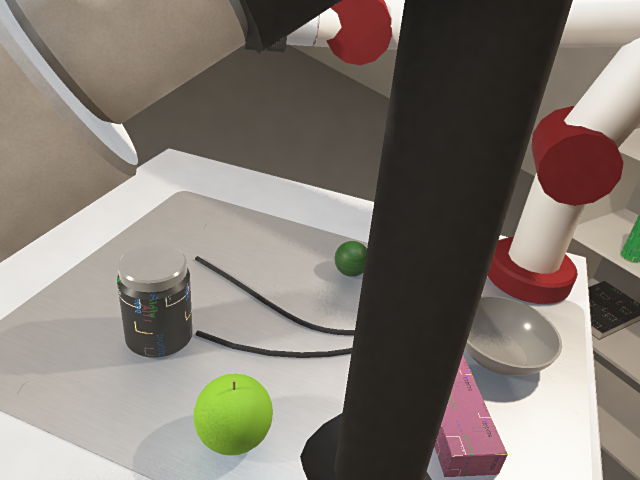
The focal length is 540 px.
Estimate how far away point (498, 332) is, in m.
0.657
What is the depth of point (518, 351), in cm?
63.5
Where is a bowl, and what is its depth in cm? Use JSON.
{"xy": [512, 337], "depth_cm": 65.2}
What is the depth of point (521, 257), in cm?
72.3
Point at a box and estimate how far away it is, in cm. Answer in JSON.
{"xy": [468, 432], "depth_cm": 49.9}
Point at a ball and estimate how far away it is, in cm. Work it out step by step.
Location: (351, 258)
Edge pixels: (347, 275), (352, 241)
Size in the image = sqrt((352 - 347)**2 + (275 - 241)**2) = 34 px
True size ~ 4.4 cm
Depth = focal length * true size / size in the image = 540 * 4.4 / 34 = 69.9 cm
